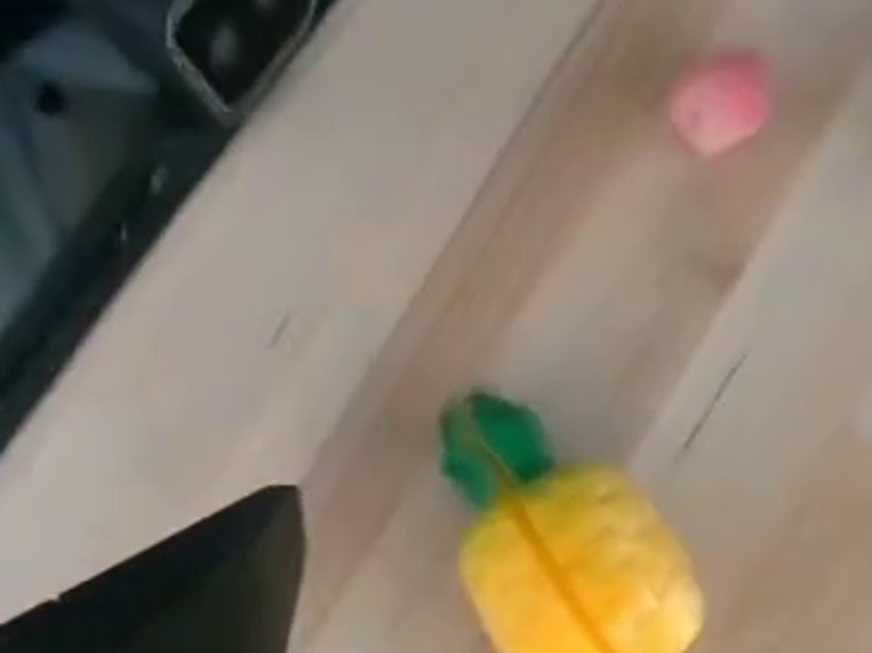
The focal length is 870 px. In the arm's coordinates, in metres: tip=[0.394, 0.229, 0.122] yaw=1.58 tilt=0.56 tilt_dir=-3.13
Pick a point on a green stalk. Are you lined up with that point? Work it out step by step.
Green stalk: at (494, 446)
Spot straight below the gripper: (586, 538)
Error right in the image ≈ -0.021 m
Error up in the image ≈ 0.021 m
Image right, in the arm's axes = (cos(yaw), sin(yaw)) = (cos(1.58), sin(1.58)) = (-0.009, 1.000)
Image up, in the arm's axes = (-sin(yaw), cos(yaw)) = (-1.000, -0.009)
Move = error right × image right + error up × image up = -0.021 × (-0.009, 1.000) + 0.021 × (-1.000, -0.009) = (-0.021, -0.021) m
Target = tip + move = (0.394, 0.229) + (-0.021, -0.021) = (0.373, 0.208) m
Distance to move = √((-0.021)² + (-0.021)²) = 0.030 m
Lined up (within 0.02 m)? 0.030 ≥ 0.02, so no
